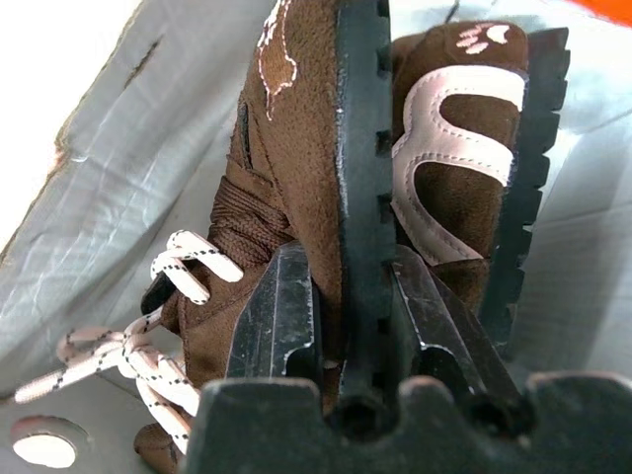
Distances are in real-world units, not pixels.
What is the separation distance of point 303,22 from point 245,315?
0.056 m

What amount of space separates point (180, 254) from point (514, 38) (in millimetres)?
123

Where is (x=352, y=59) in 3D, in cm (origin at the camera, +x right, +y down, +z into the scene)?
(0.7, -3.2, 7.1)

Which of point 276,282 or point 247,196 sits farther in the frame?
point 247,196

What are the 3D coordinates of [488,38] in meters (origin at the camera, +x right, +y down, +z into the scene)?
(0.056, -0.062, 0.121)

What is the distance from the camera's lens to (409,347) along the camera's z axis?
0.067m

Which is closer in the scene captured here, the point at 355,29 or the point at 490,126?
the point at 355,29

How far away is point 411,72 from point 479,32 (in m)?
0.025

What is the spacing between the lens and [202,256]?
0.114m

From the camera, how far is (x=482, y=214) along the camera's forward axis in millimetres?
113

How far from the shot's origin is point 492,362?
0.062 metres

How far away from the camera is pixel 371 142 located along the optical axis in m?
0.073

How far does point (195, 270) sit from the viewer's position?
11.7 centimetres

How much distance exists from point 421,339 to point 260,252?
0.190 feet

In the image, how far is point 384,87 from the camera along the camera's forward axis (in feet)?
0.239

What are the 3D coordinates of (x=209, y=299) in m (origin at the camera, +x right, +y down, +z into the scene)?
(-0.030, 0.019, 0.114)

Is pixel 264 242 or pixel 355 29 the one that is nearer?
pixel 355 29

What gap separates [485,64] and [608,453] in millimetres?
107

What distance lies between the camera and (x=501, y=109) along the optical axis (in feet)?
0.382

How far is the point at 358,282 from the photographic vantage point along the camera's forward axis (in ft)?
0.249
